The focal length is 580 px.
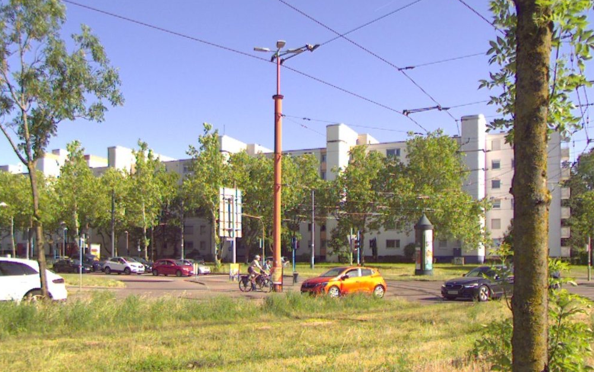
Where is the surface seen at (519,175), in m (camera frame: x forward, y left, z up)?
(3.79, -1.37, 0.05)

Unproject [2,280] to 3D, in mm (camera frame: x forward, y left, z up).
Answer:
(14437, 7686, -2329)

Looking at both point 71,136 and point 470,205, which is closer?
point 71,136

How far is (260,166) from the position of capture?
66.2 m

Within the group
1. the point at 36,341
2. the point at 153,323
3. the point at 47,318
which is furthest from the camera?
the point at 153,323

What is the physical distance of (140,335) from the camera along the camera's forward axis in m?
8.55

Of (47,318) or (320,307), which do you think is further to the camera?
(320,307)

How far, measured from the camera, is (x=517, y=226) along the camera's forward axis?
3782 millimetres

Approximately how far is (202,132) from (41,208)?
44.0m

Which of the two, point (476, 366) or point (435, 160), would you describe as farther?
point (435, 160)

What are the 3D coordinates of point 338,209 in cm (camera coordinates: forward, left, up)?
(7586, -516, -301)

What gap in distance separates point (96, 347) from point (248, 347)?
2.13 m

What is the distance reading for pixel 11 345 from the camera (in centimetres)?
776

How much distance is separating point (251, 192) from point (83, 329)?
63.8m

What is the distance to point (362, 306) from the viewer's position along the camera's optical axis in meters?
16.7

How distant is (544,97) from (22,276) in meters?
14.2

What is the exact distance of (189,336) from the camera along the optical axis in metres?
8.76

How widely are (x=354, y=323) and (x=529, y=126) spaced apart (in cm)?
859

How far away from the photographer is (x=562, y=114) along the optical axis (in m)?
4.03

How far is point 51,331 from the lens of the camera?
929cm

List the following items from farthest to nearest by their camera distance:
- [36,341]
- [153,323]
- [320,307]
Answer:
[320,307] > [153,323] > [36,341]

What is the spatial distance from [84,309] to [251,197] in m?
62.2

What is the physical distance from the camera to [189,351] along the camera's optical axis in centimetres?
782
